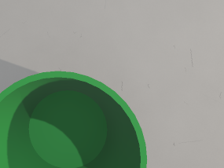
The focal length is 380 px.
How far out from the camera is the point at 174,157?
265 millimetres

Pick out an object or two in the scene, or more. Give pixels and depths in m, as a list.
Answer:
- cup (59, 153): 0.257 m

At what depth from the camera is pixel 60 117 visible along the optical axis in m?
0.255

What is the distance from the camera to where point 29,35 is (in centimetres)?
25.4

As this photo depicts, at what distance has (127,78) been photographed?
26.0 centimetres

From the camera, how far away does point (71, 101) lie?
0.255m

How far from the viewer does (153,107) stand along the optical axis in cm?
26.2
